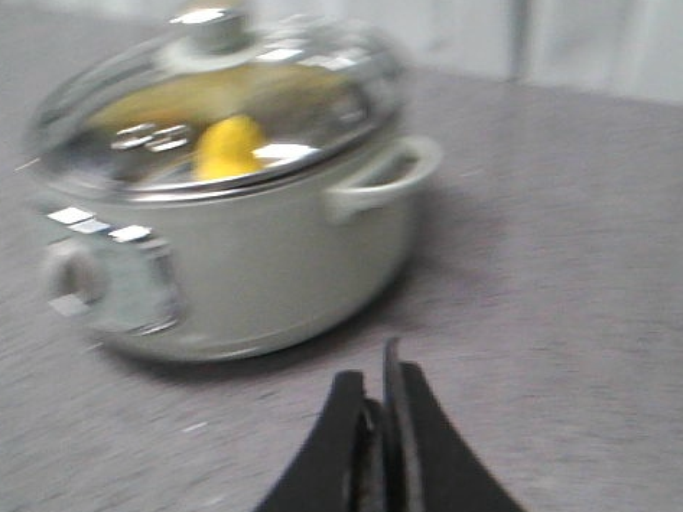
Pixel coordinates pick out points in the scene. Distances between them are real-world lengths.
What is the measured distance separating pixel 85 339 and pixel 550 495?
0.317 meters

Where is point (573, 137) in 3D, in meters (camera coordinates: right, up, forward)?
(0.218, 0.111, 0.657)

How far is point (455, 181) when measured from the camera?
24.30 inches

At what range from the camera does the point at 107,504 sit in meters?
0.391

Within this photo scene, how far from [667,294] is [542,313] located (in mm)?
87

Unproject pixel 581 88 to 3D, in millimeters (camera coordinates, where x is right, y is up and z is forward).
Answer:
(253, 176, 737)

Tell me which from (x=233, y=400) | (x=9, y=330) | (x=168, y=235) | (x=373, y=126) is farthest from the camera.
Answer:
(x=9, y=330)

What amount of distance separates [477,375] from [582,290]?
11.1 cm

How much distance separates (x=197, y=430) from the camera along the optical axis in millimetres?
425

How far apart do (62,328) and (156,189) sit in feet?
0.613

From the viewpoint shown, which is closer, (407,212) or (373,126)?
(373,126)

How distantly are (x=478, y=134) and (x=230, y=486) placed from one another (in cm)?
42.0

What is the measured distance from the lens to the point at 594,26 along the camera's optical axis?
27.39 inches

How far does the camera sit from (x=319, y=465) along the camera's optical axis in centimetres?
8.5

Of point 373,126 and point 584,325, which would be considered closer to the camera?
point 373,126

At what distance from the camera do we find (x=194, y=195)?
373 mm

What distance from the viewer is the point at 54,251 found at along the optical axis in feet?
1.371

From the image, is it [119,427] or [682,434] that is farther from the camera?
[119,427]

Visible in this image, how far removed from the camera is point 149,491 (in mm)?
395

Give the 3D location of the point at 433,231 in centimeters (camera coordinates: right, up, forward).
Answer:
(7.4, 2.0, 56.2)

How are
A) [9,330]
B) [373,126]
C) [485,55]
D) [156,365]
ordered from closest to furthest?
[373,126] < [156,365] < [9,330] < [485,55]

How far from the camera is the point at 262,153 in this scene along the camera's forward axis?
39.8cm

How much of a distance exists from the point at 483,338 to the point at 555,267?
93mm
